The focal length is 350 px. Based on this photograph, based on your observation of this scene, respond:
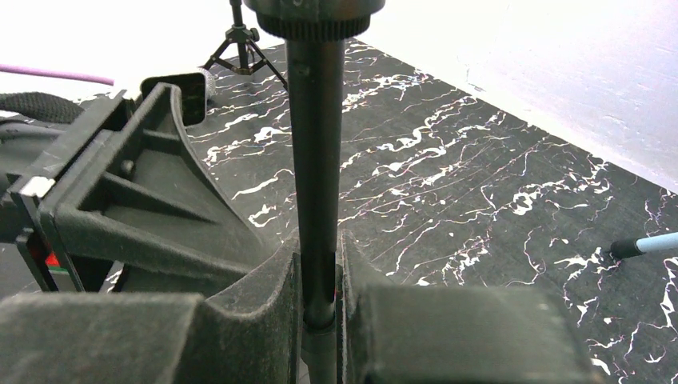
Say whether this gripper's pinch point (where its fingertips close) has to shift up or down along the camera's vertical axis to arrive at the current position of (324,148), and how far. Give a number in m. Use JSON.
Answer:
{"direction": "up", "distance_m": 0.029}

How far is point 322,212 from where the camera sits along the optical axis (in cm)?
9.6

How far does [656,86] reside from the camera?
1.412 feet

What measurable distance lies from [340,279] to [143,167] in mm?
108

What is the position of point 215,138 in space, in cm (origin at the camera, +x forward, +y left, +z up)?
(48.0, 17.2, 8.0)

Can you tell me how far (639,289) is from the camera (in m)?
0.335

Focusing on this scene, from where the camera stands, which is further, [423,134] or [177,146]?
[423,134]

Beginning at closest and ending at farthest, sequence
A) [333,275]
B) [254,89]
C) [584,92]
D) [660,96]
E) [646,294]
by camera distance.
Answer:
1. [333,275]
2. [646,294]
3. [660,96]
4. [584,92]
5. [254,89]

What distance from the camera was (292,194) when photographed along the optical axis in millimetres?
408

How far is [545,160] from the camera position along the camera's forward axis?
0.477 m

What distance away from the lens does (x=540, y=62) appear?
519 millimetres

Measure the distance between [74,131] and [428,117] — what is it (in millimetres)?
482

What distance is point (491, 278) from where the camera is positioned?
1.104 ft

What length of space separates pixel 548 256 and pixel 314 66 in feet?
1.236

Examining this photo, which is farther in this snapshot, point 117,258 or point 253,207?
point 253,207

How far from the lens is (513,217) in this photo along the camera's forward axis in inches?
15.65

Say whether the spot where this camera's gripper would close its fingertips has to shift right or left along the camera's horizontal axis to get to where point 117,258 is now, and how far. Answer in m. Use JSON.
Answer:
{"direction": "left", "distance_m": 0.072}

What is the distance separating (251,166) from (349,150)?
132 millimetres

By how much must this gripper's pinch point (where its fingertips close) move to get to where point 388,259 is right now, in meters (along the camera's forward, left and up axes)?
(0.198, -0.056, -0.046)

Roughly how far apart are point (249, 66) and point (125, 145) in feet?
1.625

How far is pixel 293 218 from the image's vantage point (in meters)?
0.381

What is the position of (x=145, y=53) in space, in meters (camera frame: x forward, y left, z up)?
(0.579, 0.327, 0.240)

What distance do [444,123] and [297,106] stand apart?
0.496 meters

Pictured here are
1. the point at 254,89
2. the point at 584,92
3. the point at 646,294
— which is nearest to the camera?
the point at 646,294

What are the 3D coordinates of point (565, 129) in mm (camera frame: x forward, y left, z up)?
(522, -343, 101)

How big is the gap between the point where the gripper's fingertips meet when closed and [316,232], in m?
0.049

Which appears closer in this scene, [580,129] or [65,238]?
[65,238]
